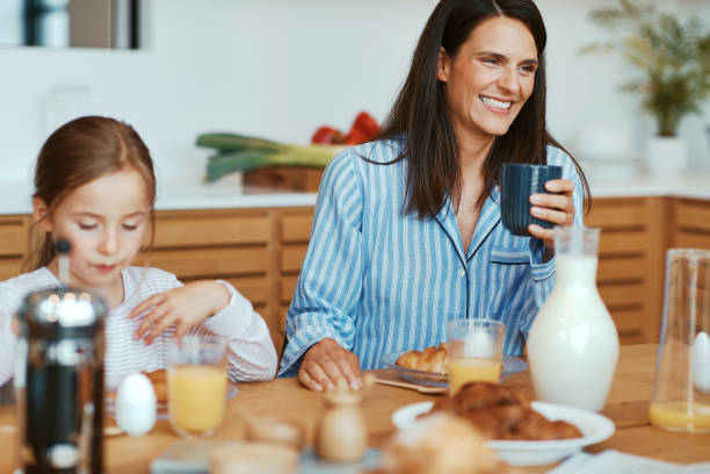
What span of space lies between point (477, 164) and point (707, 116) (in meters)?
2.75

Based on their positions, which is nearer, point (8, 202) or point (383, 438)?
point (383, 438)

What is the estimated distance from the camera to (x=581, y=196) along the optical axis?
204 centimetres

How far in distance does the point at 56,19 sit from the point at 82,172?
2.16 m

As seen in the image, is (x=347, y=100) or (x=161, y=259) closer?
(x=161, y=259)

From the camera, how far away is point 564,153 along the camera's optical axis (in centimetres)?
212

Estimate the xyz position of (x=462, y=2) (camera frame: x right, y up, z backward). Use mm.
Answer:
(220, 479, -1958)

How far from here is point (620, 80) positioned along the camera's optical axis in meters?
4.55

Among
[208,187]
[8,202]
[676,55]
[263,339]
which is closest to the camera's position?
[263,339]

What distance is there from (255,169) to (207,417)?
2434 millimetres

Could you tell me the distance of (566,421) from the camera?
4.06 ft

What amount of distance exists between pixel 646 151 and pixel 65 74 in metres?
2.55

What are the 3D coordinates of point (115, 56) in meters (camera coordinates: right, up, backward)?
(-0.90, 0.68, -3.58)

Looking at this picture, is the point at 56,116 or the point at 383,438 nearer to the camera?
the point at 383,438

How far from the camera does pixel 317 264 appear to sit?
1.89 m

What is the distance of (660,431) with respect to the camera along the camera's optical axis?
128 cm

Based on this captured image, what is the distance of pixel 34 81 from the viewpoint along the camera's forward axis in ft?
11.4

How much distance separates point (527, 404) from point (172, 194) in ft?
7.24

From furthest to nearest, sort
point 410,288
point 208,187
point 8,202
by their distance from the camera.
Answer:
point 208,187 → point 8,202 → point 410,288

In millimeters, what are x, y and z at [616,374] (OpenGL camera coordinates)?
(435, -229, -1589)

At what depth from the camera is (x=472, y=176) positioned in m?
2.06

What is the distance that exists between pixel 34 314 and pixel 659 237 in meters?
3.25

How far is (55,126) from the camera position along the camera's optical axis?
3484mm
